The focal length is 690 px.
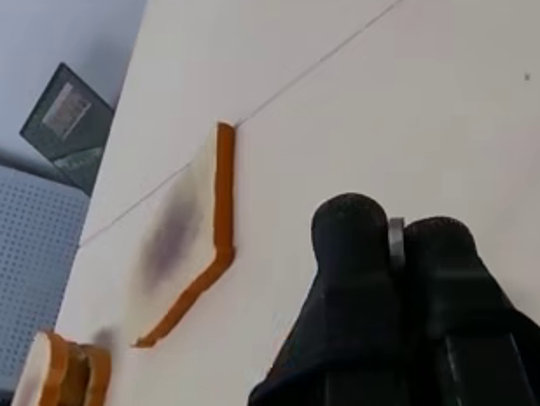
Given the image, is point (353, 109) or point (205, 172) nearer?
point (353, 109)

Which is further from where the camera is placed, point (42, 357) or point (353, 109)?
point (42, 357)

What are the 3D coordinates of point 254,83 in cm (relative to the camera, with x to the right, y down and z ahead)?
(-0.9, -7.6, 43.6)

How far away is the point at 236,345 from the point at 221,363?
0.017 m

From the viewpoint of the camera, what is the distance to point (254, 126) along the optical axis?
41.2 cm

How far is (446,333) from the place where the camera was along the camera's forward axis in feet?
0.224

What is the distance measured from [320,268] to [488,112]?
6.25 inches

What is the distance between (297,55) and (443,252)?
0.312 metres

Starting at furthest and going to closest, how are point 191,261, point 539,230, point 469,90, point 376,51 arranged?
1. point 191,261
2. point 376,51
3. point 469,90
4. point 539,230

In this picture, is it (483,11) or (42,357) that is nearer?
(483,11)

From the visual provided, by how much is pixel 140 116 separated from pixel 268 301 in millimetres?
422

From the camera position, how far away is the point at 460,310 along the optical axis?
7.1 centimetres

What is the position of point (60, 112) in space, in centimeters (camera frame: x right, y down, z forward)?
(-34.5, -15.0, 115.8)

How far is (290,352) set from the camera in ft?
0.235

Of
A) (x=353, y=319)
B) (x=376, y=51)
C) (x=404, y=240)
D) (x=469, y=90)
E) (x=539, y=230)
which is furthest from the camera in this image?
(x=376, y=51)

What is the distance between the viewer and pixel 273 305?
0.317m

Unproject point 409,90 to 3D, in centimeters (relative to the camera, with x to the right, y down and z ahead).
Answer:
(5.7, -4.6, 27.3)

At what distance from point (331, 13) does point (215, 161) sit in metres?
0.112

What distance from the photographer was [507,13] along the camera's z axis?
0.765 feet

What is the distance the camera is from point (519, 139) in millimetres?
208

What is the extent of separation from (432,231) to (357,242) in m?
0.013

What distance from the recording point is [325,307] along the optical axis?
0.241ft

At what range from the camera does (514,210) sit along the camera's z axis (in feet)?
0.658
